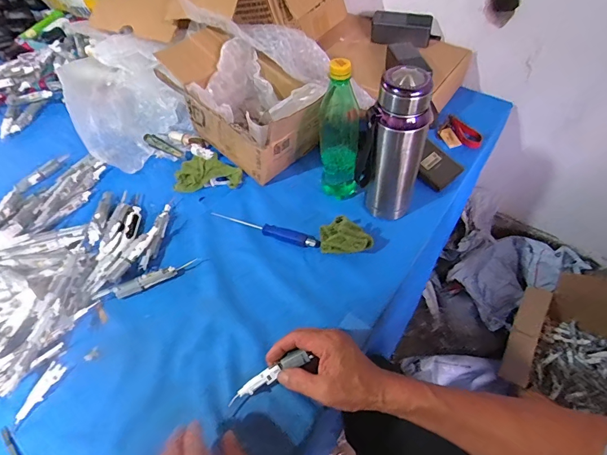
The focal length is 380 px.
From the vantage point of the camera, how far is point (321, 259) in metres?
0.584

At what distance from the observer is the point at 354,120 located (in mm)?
554

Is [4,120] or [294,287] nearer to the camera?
[294,287]

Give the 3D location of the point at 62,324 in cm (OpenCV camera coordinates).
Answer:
(-32.0, 13.0, 53.0)

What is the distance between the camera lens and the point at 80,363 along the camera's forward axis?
1.687 ft

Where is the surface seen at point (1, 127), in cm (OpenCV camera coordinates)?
(-60.9, -20.3, 81.3)

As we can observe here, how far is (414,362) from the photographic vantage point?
1.053m

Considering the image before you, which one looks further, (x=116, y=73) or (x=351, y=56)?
(x=116, y=73)

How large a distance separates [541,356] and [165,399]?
0.962m

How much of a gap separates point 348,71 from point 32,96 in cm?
75.7

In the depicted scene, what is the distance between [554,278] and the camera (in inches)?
38.30

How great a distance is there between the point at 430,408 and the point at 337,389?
0.101 metres

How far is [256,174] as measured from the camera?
2.226 ft

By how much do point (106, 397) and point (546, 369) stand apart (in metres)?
1.014

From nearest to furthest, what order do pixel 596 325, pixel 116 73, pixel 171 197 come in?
pixel 171 197 < pixel 116 73 < pixel 596 325

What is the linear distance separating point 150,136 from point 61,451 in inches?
21.26

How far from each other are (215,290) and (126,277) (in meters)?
0.133

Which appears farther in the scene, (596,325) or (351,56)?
(596,325)

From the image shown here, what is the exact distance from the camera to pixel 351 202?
649mm

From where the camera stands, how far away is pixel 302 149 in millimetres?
690

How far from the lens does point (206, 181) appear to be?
2.293ft

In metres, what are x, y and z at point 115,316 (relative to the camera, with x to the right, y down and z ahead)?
(-0.263, 0.125, 0.555)

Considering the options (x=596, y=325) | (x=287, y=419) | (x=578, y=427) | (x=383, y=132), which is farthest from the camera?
(x=596, y=325)
